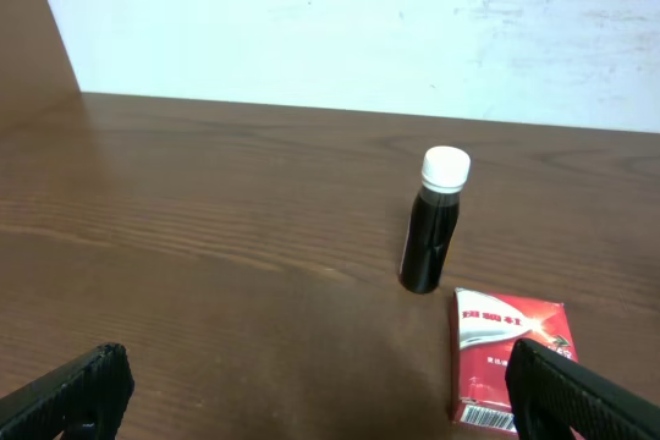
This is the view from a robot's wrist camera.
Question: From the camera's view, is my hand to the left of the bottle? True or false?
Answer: True.

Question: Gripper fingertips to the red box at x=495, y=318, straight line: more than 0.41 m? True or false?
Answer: False.

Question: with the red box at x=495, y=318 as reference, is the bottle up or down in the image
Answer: Up.

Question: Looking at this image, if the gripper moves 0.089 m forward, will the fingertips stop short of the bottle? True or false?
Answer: True.

